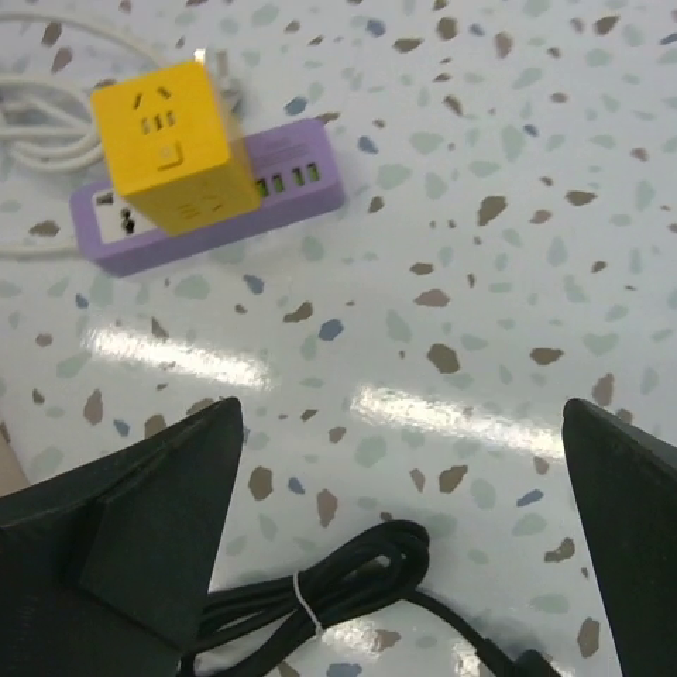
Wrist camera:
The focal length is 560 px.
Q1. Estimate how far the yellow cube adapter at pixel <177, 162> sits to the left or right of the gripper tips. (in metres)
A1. Left: 0.11 metres.

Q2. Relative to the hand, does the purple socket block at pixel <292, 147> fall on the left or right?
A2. Left.

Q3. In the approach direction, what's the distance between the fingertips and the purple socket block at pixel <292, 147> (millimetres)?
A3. About 222 millimetres.

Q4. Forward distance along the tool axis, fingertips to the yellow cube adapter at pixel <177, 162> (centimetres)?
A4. About 15 centimetres.

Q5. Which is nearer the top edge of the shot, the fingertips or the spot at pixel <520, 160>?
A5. The spot at pixel <520, 160>.

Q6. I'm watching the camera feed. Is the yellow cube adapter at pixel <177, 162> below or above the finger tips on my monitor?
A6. Above.

